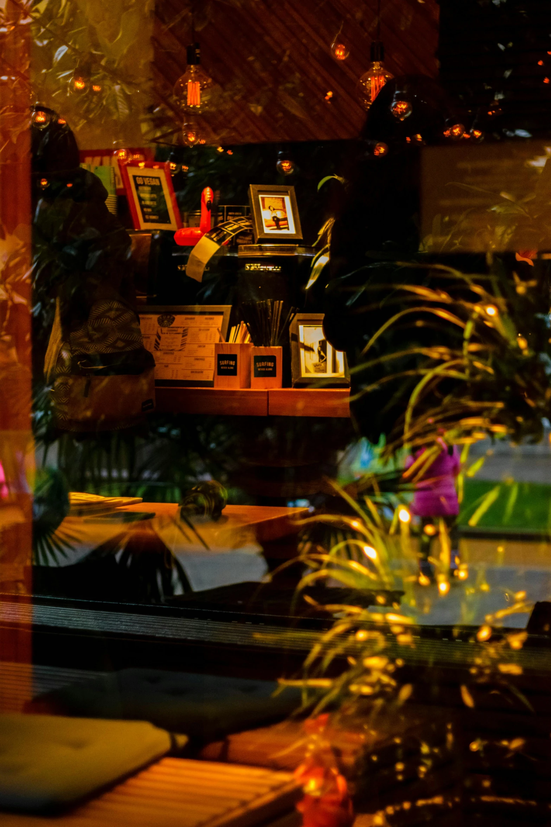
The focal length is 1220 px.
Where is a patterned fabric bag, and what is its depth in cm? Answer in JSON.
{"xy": [100, 370], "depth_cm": 391.9}
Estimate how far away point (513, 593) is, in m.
3.42
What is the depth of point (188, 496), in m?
3.85
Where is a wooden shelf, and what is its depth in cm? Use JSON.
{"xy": [254, 401], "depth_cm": 381.4}
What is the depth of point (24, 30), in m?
3.83
